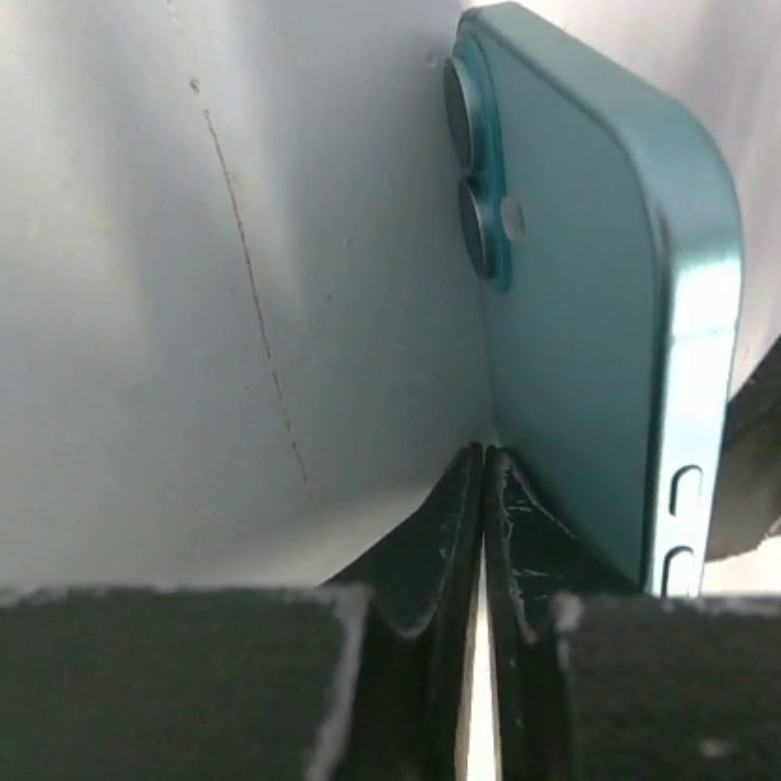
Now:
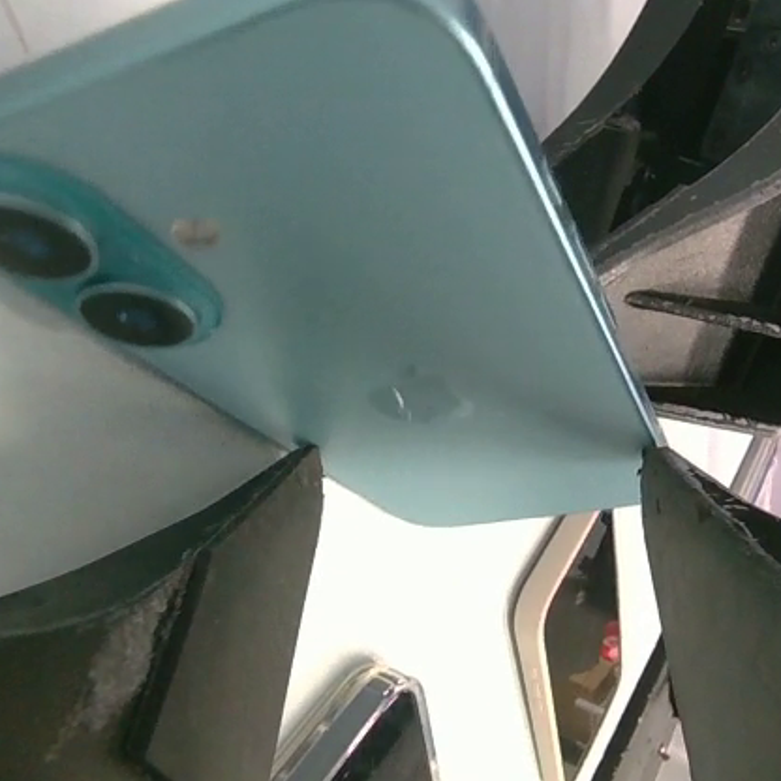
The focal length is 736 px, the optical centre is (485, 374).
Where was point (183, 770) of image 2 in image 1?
on the gripper
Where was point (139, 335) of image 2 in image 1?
moved
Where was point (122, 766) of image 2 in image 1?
on the gripper
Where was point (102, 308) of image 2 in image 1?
moved
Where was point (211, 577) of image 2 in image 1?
on the gripper
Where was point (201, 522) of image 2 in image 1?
on the gripper
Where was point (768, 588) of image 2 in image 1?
on the gripper
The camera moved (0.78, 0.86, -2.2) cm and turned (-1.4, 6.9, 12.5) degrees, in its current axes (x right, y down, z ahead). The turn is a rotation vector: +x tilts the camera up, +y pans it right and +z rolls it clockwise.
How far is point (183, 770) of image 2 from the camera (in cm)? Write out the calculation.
Same point in image 1: it moves with the camera, so can't triangulate
Estimated depth ~ 8.1 cm
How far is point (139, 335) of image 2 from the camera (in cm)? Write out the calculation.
Same point in image 1: it moved, so can't triangulate
Estimated depth ~ 10.2 cm
